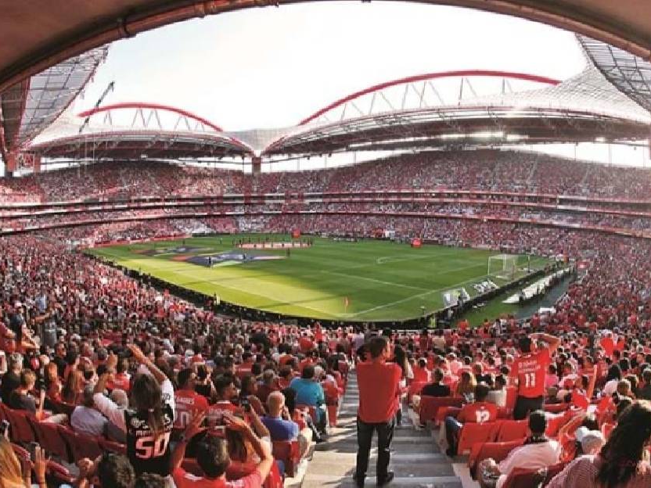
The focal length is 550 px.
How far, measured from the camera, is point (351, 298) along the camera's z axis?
30343 millimetres

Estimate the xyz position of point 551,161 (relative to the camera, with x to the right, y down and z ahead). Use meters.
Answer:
(29.51, -10.78, 71.62)

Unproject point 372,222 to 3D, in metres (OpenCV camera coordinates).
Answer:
(6.26, -2.83, 72.61)

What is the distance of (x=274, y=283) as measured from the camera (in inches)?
1369

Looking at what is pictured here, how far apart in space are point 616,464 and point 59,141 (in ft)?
247

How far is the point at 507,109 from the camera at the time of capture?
54584mm

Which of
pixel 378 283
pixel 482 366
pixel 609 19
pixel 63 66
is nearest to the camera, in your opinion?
pixel 609 19

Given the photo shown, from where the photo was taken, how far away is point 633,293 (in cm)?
2637

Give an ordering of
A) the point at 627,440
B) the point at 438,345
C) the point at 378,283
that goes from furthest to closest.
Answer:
1. the point at 378,283
2. the point at 438,345
3. the point at 627,440

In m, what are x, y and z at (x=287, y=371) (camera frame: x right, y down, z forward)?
(-0.62, 2.07, 8.98)

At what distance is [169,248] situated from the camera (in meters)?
56.6

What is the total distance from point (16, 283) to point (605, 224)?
174 ft

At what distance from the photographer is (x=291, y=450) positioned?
5716 mm

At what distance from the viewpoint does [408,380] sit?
11673mm

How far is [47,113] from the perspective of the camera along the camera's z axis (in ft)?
119

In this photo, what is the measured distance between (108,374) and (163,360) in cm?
196

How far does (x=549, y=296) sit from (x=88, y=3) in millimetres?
32010

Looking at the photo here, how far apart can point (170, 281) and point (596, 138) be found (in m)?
52.3

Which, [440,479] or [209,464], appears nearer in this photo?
[209,464]

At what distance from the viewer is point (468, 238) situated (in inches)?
2361

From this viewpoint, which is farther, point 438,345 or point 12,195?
point 12,195

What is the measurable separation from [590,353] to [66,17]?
13.2m

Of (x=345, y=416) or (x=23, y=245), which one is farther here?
(x=23, y=245)
